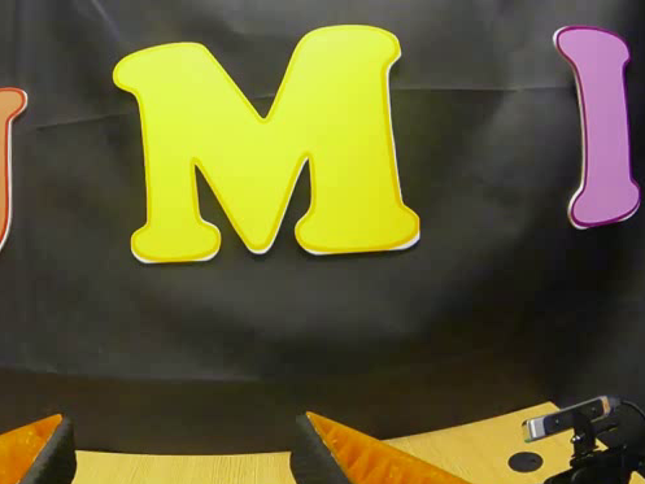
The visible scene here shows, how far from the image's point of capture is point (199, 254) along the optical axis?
42.8 centimetres

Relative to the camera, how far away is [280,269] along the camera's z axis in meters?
0.445

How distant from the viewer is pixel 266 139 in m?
0.417

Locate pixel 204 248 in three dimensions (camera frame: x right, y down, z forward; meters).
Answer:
(-0.125, 0.008, 0.428)

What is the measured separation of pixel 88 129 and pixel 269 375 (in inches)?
15.31

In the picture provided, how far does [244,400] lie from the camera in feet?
1.573

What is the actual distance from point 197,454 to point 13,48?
0.673 meters

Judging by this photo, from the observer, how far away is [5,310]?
0.400 metres

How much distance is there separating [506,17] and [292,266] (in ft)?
1.510

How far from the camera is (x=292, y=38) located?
40.5 centimetres

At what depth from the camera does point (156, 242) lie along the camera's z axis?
41.8cm

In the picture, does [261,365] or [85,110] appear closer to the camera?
[85,110]

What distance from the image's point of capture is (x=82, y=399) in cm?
44.6

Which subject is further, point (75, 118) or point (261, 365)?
point (261, 365)

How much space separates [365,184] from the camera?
44.1cm

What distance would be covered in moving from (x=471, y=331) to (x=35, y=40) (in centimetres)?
68.5

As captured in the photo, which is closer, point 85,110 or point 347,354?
point 85,110

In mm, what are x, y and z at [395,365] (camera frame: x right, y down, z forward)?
(98, 172, 498)

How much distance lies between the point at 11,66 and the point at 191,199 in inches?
12.14

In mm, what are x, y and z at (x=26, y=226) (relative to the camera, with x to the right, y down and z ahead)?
(-336, -18, 388)

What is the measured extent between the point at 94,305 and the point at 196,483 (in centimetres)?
30.0
